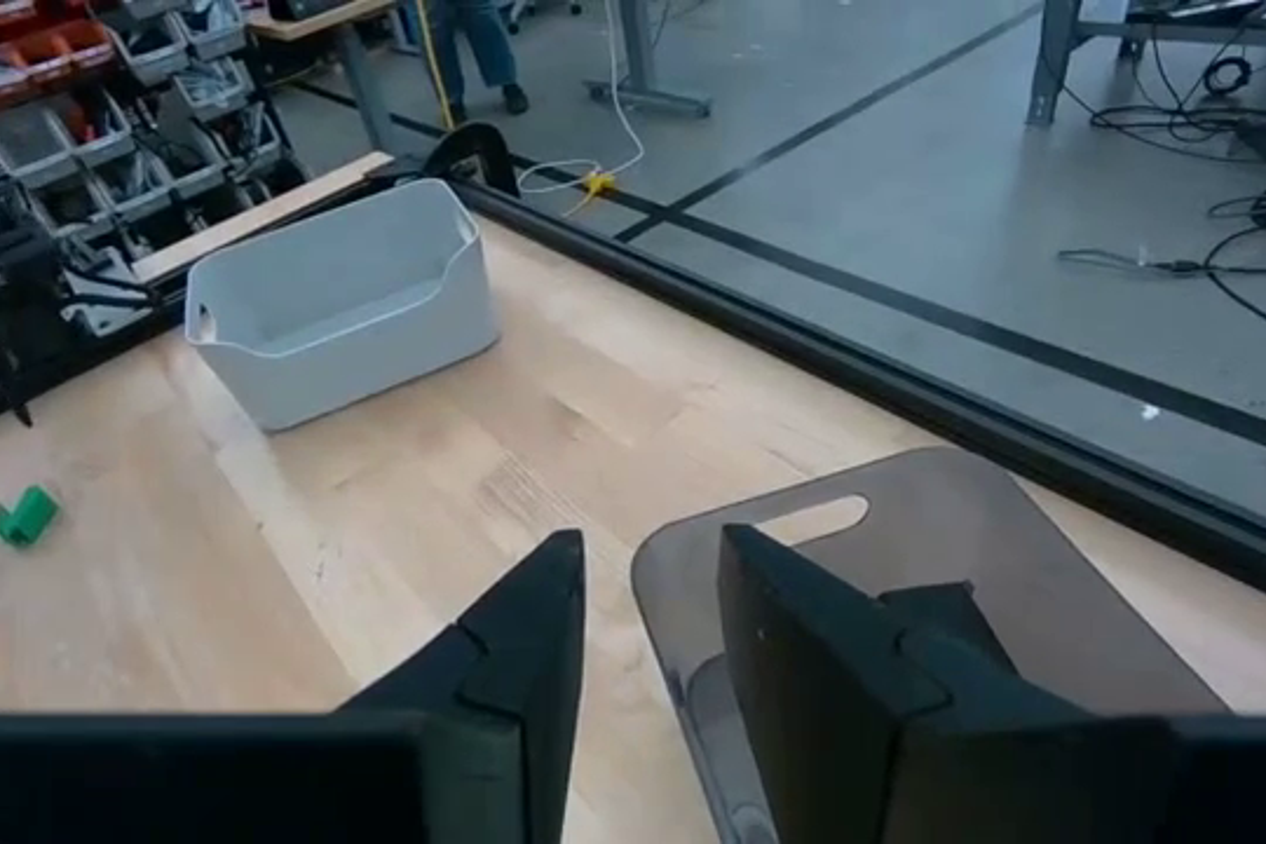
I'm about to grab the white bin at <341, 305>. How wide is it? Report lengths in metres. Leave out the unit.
0.181
